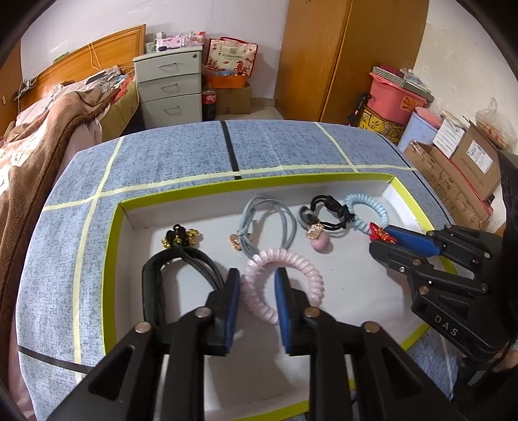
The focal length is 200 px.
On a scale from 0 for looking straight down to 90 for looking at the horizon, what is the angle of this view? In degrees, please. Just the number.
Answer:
40
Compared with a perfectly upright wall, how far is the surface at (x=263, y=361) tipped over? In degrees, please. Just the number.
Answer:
90
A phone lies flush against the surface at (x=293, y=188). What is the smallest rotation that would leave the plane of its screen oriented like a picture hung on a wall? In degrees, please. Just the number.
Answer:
16
